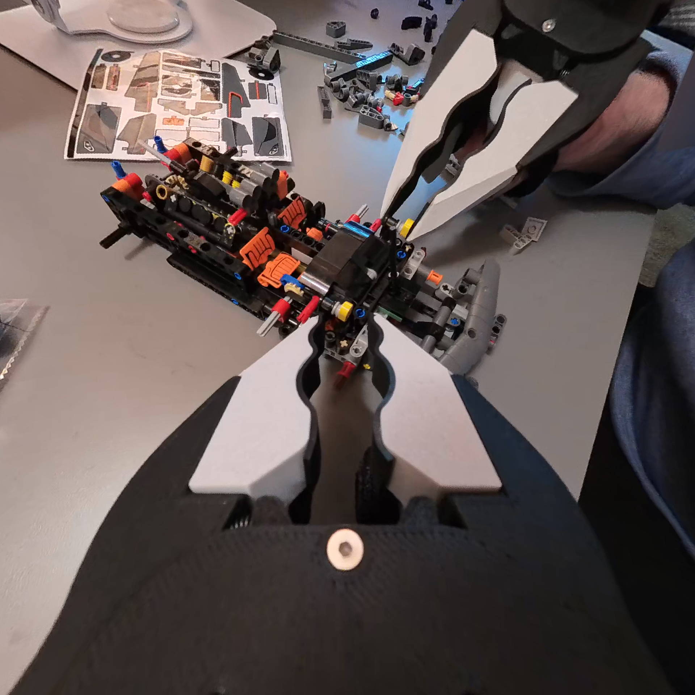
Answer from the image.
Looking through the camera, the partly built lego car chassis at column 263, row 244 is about 17 centimetres away.
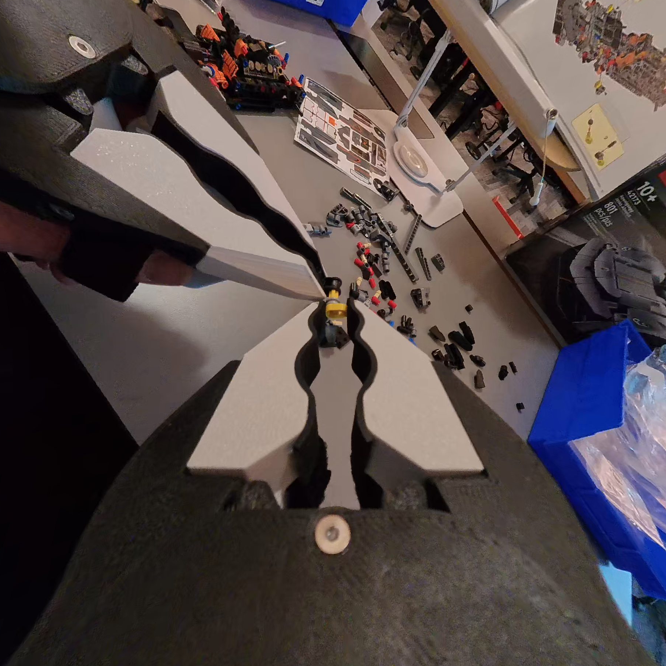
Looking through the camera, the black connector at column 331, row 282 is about 15 centimetres away.
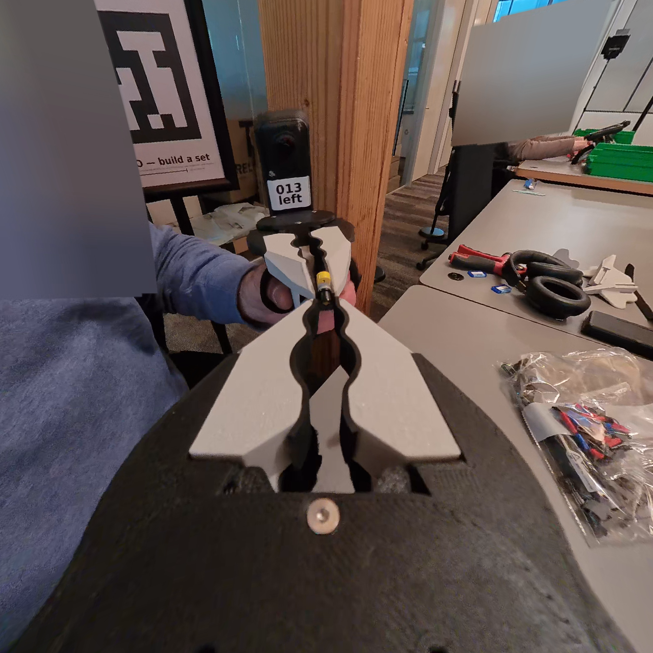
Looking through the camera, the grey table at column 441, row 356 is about 43 centimetres away.
